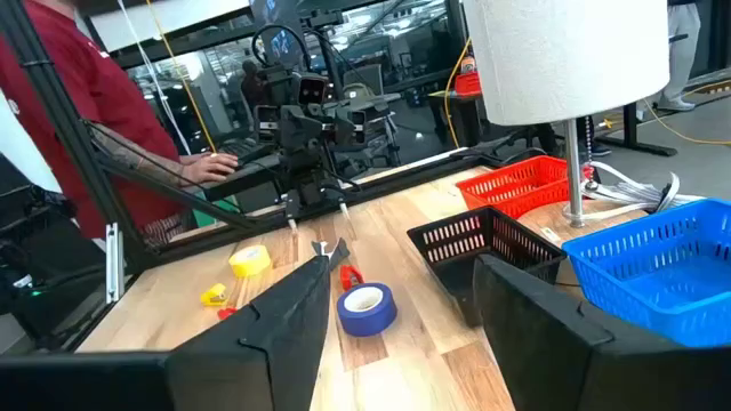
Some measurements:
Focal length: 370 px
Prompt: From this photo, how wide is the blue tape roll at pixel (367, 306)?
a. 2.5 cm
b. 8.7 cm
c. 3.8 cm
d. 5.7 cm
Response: d.

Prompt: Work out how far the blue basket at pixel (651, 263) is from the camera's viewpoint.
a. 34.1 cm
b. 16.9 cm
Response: a.

